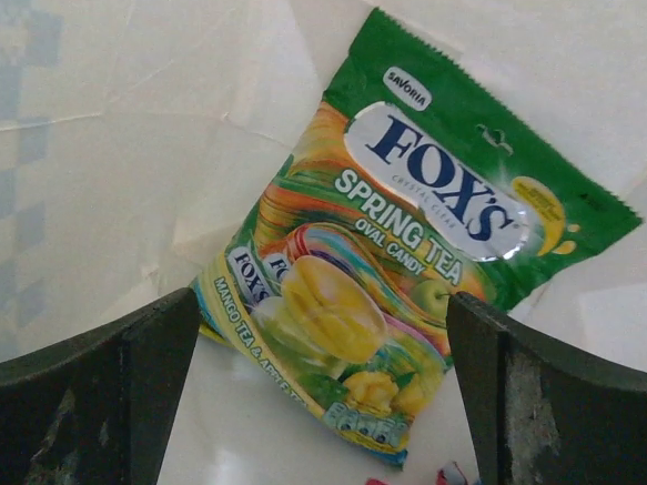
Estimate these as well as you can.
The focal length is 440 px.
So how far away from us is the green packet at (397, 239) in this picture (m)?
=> About 0.190 m from the camera.
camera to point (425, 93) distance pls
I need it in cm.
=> 18.2 cm or so.
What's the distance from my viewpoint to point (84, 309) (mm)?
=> About 200 mm from the camera.
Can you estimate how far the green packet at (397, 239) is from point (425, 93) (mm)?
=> I'd say 62 mm.
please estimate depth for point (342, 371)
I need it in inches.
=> Looks like 7.6 in.
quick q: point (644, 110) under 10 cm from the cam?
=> No
